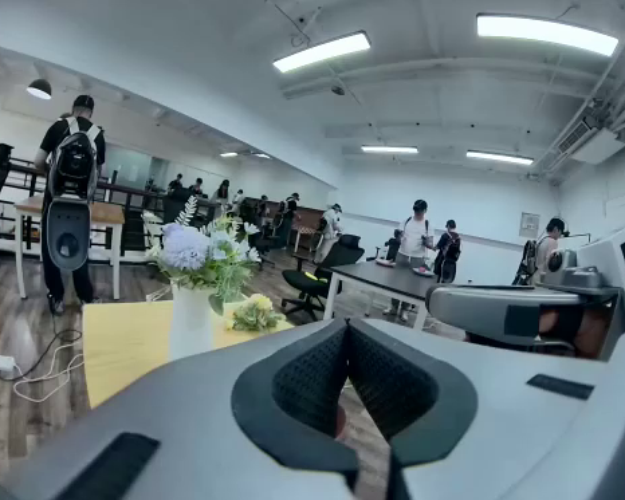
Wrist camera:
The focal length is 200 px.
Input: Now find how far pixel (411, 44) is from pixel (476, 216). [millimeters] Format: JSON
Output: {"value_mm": 4323}
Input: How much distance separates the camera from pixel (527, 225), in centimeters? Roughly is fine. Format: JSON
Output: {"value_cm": 338}
